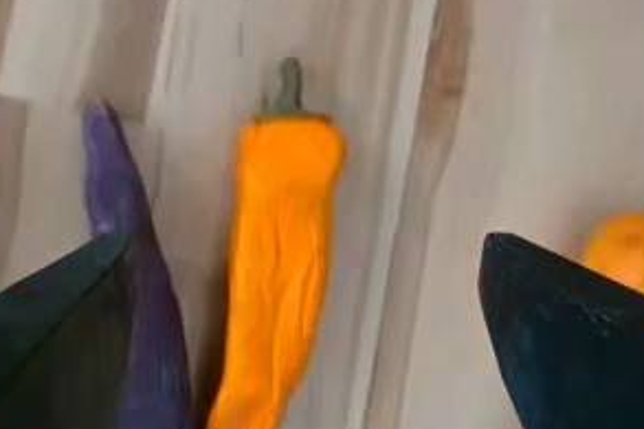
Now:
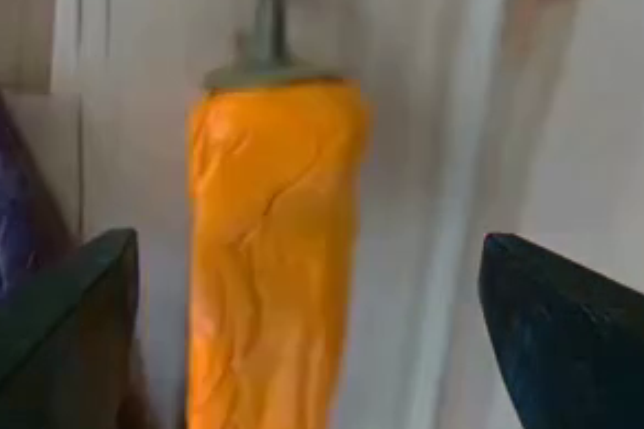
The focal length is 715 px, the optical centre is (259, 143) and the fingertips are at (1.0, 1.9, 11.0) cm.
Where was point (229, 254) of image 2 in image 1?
[265, 216]
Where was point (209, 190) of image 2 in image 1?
[253, 177]
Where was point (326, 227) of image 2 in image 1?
[321, 206]
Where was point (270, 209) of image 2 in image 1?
[290, 191]
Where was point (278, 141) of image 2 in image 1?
[296, 152]
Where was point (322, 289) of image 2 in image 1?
[320, 240]
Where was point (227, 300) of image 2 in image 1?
[262, 244]
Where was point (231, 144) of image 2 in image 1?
[267, 152]
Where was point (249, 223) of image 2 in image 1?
[277, 198]
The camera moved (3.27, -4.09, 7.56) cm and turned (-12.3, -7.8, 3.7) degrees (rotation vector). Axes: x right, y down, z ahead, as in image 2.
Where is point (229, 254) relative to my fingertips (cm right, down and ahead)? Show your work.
Match in image 1: (265, 216)
Lens distortion: small
Without the rotation = (265, 216) rotated by (12.3, 7.8, -3.7) degrees = (363, 58)
Disparity in y = 58 − 254 = -196 px
Pixels from centre = 58 − 143 = -85 px
Depth = (focal length × move down − pixels from centre × move ahead) / disparity = (715 × (-4.09) − (-85) × 7.56) / (-196) = (-2924.35 − (-642.6)) / (-196) = -2281.75 / (-196) = 11.6 cm
Right of the camera = (x − centre x) × depth / focal length = (229 − 259) × 11.6 / 715 = -0.5 cm
Down from the camera = (y − centre y) × depth / focal length = (254 − 143) × 11.6 / 715 = 1.8 cm
Offset = (right, down, depth) − fingertips = (-0.5, 1.8, 11.6) − (1.0, 1.9, 11.0) = (-1.5, -0.1, 0.6) cm
Between the fingers? maybe
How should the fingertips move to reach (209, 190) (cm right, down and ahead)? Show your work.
Match in image 1: (253, 177)
Lens distortion: small
Without the rotation = (253, 177) rotated by (12.3, 7.8, -3.7) degrees = (349, 19)
Disparity in y = 19 − 190 = -171 px
Pixels from centre = 19 − 143 = -124 px
Depth = (focal length × move down − pixels from centre × move ahead) / disparity = (715 × (-4.09) − (-124) × 7.56) / (-171) = (-2924.35 − (-937.44)) / (-171) = -1986.91 / (-171) = 11.6 cm
Right of the camera = (x − centre x) × depth / focal length = (209 − 259) × 11.6 / 715 = -0.8 cm
Down from the camera = (y − centre y) × depth / focal length = (190 − 143) × 11.6 / 715 = 0.8 cm
Offset = (right, down, depth) − fingertips = (-0.8, 0.8, 11.6) − (1.0, 1.9, 11.0) = (-1.8, -1.1, 0.6) cm
Between the fingers? maybe
